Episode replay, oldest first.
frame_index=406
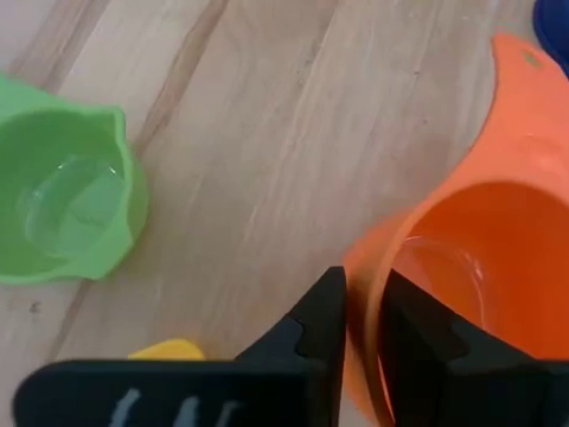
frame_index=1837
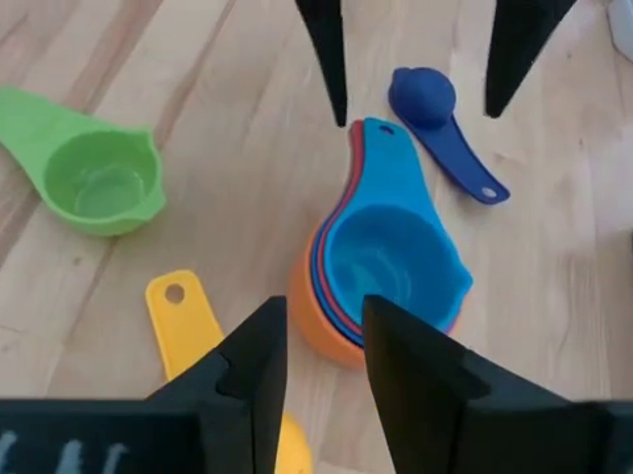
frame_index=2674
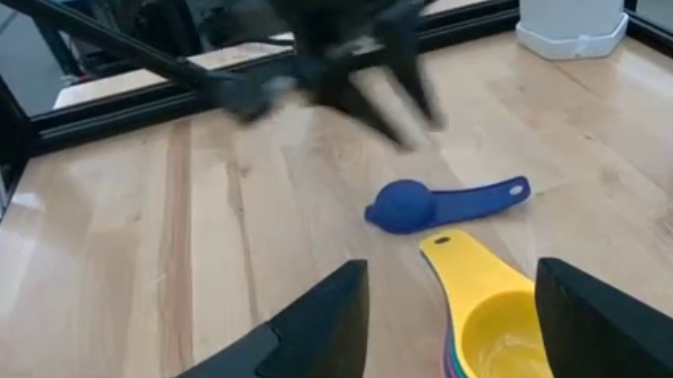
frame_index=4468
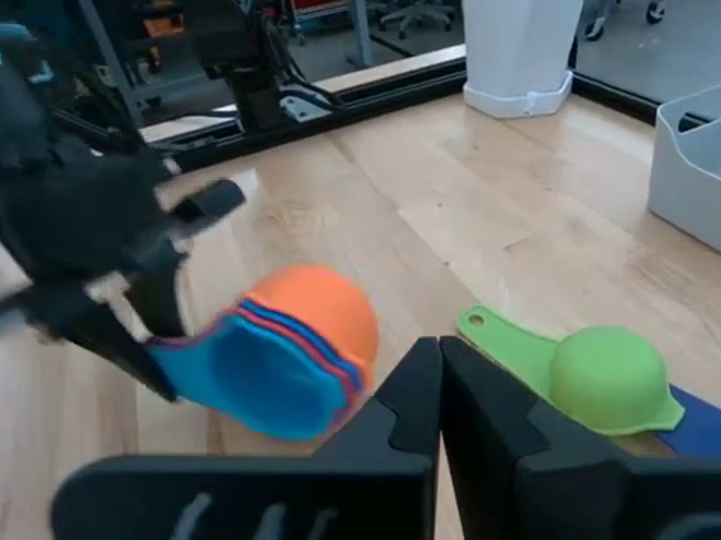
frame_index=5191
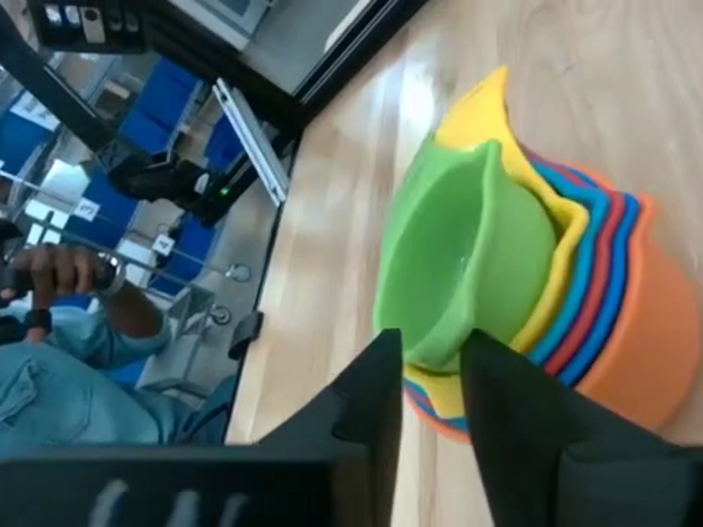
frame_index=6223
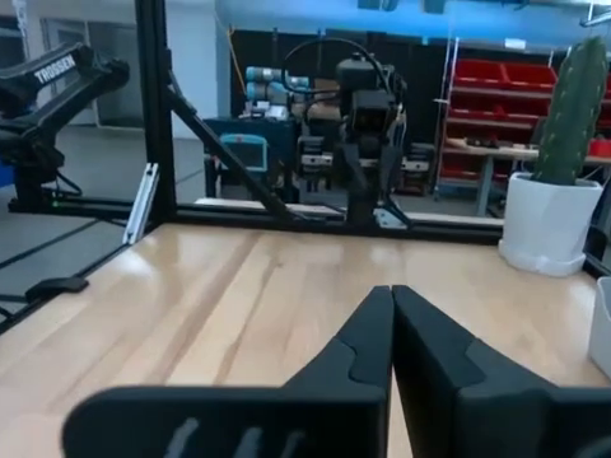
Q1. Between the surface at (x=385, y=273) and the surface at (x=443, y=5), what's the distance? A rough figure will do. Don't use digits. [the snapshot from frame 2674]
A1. Forty-nine centimetres

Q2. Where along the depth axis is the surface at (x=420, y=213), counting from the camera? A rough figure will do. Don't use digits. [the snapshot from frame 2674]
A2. Forty centimetres

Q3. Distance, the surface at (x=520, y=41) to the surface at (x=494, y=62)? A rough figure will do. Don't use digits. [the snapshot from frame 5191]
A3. Two centimetres

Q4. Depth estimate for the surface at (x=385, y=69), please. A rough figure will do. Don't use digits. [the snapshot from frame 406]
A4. Seventeen centimetres

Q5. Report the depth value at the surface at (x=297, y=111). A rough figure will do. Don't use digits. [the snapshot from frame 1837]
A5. Thirty centimetres

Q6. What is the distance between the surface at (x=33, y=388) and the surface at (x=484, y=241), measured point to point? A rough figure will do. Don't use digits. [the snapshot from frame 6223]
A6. Sixty-four centimetres

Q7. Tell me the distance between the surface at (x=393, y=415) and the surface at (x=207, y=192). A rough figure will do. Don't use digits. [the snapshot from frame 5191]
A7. Sixty-eight centimetres

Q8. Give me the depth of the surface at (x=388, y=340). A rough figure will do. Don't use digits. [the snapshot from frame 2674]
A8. Thirty-three centimetres

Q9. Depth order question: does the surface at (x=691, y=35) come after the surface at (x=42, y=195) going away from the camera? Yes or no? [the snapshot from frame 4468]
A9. Yes

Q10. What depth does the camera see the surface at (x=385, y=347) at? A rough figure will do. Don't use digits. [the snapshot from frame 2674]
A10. Thirty-three centimetres

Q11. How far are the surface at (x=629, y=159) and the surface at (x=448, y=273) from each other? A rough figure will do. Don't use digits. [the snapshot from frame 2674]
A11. Twenty-four centimetres

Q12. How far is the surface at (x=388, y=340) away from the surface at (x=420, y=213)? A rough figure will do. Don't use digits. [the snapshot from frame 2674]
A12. Eleven centimetres

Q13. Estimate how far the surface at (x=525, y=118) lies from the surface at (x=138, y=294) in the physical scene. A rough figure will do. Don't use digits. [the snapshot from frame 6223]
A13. Three hundred ninety-eight centimetres

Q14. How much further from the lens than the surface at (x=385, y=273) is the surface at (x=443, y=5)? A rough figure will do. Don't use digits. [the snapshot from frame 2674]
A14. Thirty-five centimetres

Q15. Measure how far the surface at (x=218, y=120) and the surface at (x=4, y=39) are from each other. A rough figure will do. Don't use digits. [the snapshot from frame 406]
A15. Nine centimetres

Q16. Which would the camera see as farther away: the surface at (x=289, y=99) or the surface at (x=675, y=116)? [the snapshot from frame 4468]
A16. The surface at (x=289, y=99)

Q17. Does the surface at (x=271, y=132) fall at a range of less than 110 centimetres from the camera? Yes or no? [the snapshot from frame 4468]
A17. Yes

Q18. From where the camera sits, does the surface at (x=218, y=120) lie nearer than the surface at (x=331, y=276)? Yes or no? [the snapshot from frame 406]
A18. No

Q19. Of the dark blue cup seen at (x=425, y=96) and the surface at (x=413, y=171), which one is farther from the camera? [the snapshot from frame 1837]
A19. The dark blue cup seen at (x=425, y=96)

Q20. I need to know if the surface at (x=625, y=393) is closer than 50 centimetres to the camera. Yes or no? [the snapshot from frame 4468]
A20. Yes

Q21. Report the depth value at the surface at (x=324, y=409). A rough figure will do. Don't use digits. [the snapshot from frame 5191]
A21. Seven centimetres

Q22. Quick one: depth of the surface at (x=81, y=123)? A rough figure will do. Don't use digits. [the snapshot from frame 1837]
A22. Twenty-two centimetres

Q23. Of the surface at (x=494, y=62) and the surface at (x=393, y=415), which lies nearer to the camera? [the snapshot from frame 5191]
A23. The surface at (x=393, y=415)

